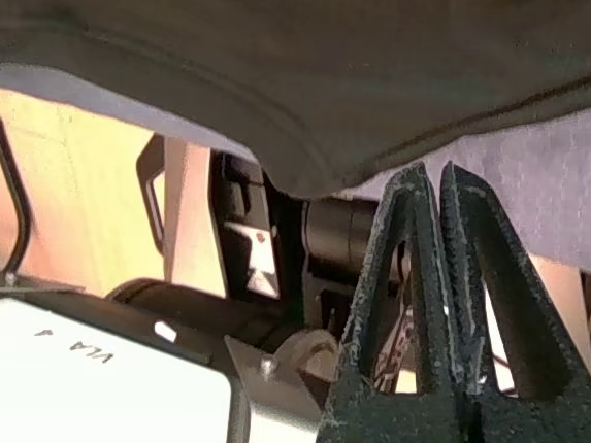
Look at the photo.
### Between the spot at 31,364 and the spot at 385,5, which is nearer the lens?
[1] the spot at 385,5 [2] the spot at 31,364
[1] the spot at 385,5

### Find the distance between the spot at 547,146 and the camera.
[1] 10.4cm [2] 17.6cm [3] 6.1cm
[2] 17.6cm

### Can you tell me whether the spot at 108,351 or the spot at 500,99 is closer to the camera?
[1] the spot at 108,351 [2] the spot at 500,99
[2] the spot at 500,99

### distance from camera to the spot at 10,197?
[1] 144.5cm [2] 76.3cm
[1] 144.5cm

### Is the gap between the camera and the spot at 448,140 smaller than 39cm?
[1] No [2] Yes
[2] Yes

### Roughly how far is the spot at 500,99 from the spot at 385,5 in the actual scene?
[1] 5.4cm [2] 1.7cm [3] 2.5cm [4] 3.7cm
[4] 3.7cm

